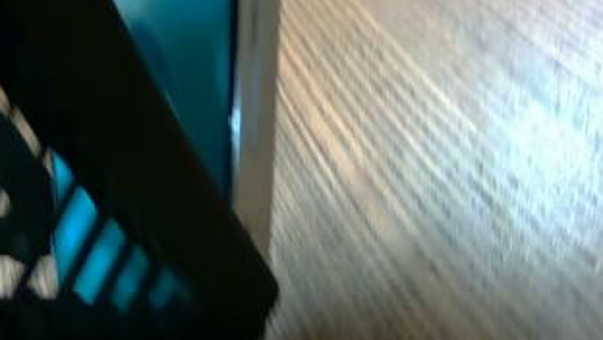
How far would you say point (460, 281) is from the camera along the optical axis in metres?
0.139

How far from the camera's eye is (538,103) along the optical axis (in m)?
0.154

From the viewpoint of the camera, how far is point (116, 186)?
6.4cm

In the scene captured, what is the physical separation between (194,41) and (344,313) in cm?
8.0

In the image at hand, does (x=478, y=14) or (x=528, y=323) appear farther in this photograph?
(x=478, y=14)

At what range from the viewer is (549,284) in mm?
130

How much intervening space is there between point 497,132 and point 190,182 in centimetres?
10.1

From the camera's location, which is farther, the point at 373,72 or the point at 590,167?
the point at 373,72

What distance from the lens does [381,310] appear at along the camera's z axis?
0.470 ft

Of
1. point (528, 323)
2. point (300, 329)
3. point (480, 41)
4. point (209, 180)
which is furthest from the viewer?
point (480, 41)

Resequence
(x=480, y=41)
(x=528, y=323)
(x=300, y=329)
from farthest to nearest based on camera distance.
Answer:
1. (x=480, y=41)
2. (x=300, y=329)
3. (x=528, y=323)

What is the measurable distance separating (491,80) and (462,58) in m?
0.011

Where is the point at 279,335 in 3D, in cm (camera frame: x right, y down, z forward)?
(-0.6, 4.0, 15.2)

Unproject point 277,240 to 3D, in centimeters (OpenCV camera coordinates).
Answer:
(-0.7, 1.9, 16.8)

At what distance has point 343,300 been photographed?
5.86 inches

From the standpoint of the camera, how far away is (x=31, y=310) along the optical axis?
2.42 inches

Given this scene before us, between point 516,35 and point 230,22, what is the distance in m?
0.101

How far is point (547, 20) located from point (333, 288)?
8.1 centimetres

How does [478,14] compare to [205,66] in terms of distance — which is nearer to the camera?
[205,66]

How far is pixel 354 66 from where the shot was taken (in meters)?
0.189

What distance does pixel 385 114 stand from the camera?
0.173 metres

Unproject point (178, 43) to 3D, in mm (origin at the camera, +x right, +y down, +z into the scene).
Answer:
(-18, -19, 93)

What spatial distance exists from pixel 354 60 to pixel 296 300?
2.91 inches
